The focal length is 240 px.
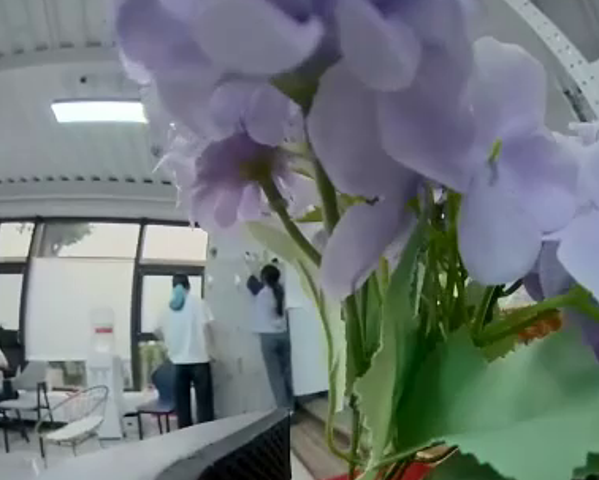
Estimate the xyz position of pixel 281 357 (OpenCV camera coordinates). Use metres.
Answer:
(-0.245, 1.252, 2.448)

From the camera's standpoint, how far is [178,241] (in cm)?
336.1

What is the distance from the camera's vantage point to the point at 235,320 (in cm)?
266.4

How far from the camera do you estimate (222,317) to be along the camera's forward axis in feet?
8.76

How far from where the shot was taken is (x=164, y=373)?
2.11 m

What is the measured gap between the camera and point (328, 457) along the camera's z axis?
1.28m

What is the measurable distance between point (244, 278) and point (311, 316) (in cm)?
91.8

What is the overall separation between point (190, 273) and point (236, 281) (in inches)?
31.29

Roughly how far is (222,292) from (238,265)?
372mm

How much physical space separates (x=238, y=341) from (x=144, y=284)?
155.7 cm

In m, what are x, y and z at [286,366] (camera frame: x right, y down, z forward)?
(-0.200, 1.355, 2.413)

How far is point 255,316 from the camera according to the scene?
103.99 inches

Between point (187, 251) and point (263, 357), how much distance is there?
1.81 m

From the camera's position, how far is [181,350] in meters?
2.21

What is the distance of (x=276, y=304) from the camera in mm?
2671

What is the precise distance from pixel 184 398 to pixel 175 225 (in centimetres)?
228.0

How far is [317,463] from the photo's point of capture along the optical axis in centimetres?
124.7

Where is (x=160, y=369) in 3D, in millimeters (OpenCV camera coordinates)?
(-1453, 1195, 2135)
